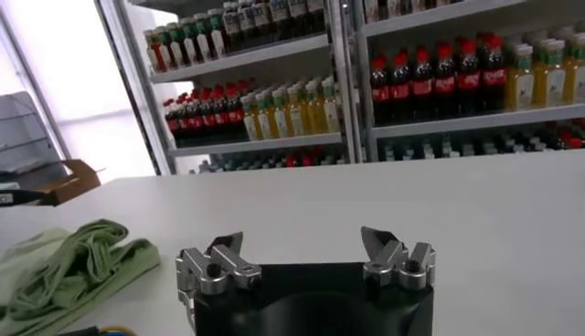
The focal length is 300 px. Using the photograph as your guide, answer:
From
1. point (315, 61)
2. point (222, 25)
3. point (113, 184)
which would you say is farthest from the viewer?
point (315, 61)

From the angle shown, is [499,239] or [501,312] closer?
[501,312]

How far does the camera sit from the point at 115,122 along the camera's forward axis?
97.97 inches

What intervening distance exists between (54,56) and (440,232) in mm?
3114

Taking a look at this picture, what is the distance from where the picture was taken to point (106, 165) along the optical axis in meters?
2.714

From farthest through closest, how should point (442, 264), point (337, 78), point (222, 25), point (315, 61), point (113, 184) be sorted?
point (315, 61) → point (222, 25) → point (337, 78) → point (113, 184) → point (442, 264)

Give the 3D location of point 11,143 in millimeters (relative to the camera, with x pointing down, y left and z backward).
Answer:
(-241, 2464, -2608)

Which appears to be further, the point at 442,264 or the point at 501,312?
the point at 442,264

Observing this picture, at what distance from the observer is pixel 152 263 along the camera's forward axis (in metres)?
0.438

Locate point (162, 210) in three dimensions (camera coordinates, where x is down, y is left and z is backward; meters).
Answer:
(0.081, 0.280, -0.634)

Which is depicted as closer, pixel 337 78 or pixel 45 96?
pixel 337 78

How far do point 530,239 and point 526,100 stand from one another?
82.6cm

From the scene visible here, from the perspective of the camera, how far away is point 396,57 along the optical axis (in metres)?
1.053

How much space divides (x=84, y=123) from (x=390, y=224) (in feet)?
9.745

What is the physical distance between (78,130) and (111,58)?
32.47 inches

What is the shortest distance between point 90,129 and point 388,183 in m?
2.858

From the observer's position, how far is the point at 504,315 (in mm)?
264

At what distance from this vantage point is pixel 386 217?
43.8 centimetres

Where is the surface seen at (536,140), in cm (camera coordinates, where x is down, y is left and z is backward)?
(-11.1, -85.1, -106.3)

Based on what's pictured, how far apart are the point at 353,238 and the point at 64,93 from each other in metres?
3.036

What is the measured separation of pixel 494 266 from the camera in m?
0.316

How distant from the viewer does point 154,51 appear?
4.519ft

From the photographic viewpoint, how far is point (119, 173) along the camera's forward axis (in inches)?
106.46
